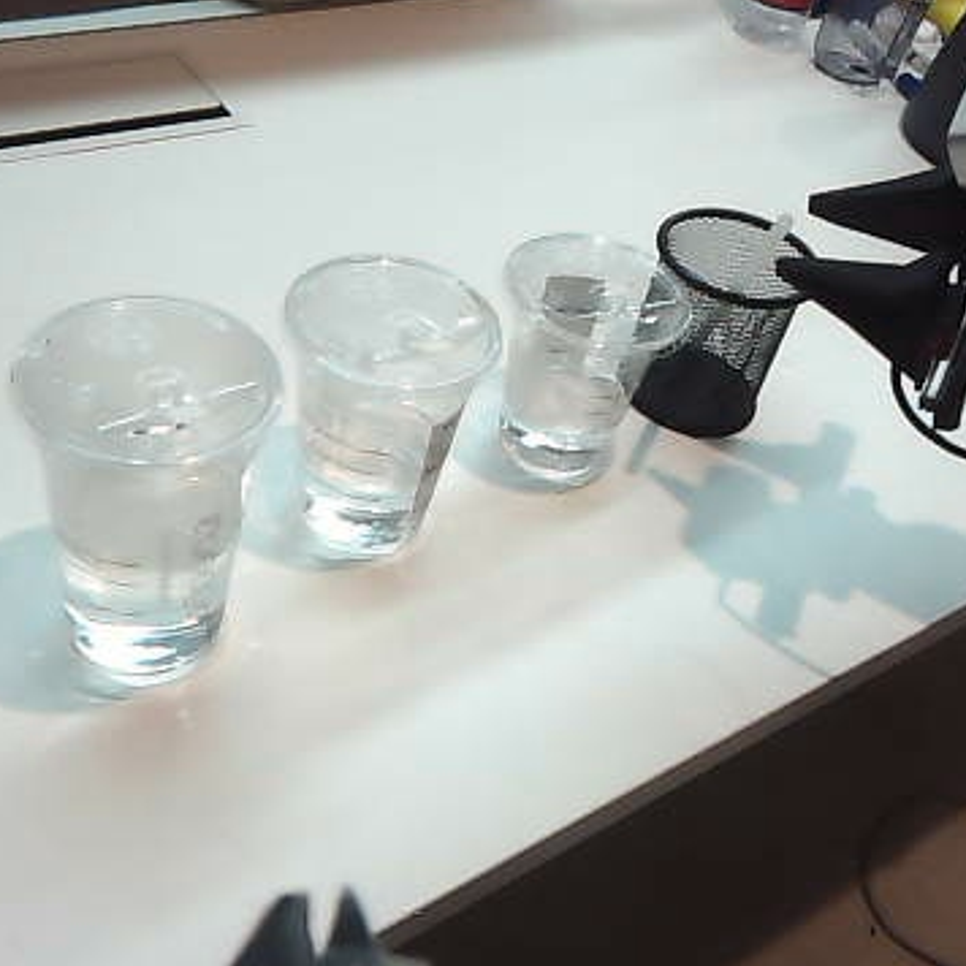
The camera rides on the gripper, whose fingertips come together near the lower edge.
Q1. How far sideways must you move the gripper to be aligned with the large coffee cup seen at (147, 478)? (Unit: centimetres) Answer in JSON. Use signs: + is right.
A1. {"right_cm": -9.4}

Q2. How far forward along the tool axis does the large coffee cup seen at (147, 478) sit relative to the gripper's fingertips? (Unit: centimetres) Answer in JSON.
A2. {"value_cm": 30.1}

